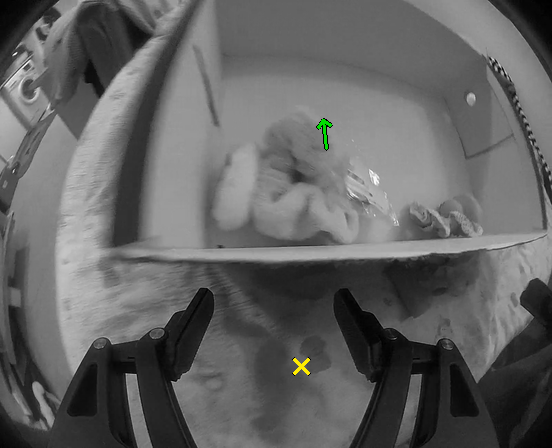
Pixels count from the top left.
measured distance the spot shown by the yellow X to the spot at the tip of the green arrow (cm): 21
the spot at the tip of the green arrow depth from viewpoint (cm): 17
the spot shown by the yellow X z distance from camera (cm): 13
